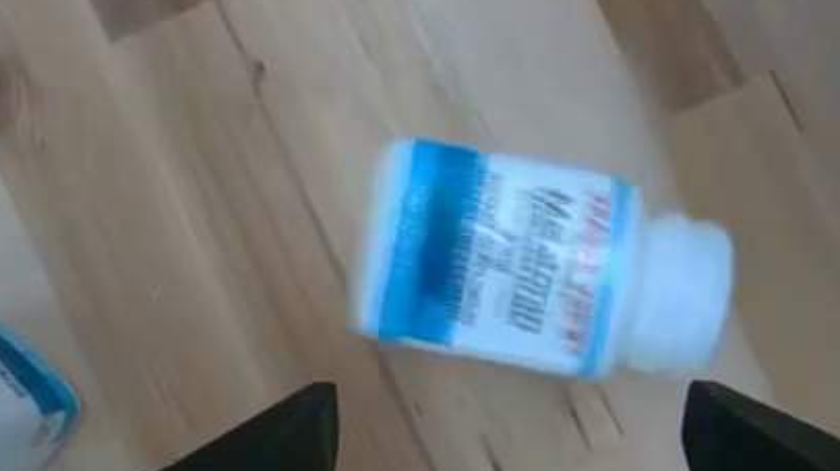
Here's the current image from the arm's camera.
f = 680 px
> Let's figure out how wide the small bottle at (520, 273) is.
Roughly 4.8cm.
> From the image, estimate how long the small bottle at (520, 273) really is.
8.5cm, roughly.
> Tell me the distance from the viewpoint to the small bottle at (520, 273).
Somewhere near 15.3cm.
